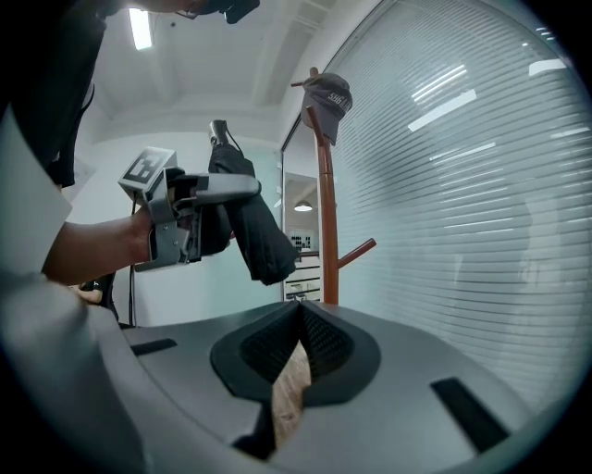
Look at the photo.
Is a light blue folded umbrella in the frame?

no

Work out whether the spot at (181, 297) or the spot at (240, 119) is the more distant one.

the spot at (240, 119)

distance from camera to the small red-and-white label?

I can't tell, because I don't see any small red-and-white label.

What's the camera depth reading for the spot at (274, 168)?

1.616 m

